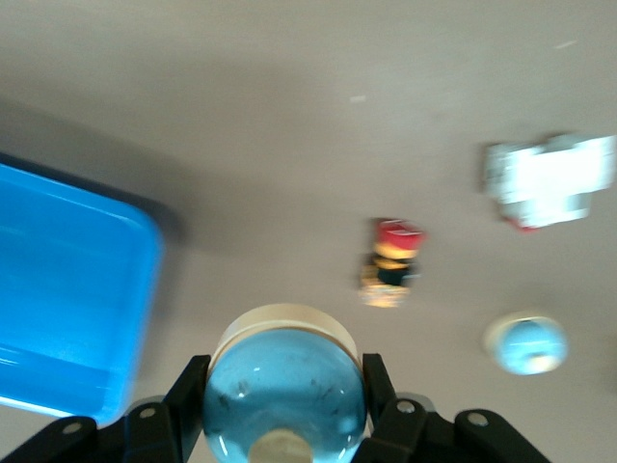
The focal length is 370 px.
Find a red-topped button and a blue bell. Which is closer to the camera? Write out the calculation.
Red-topped button: at (389, 261), depth ≈ 33.2 cm
Blue bell: at (285, 390), depth ≈ 11.6 cm
Compare the depths: 11.6 < 33.2
Answer: blue bell
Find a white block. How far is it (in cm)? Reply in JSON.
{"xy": [549, 178], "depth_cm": 29.6}
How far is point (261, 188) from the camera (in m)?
0.335
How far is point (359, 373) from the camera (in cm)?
13.2
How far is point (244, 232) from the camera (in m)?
0.350
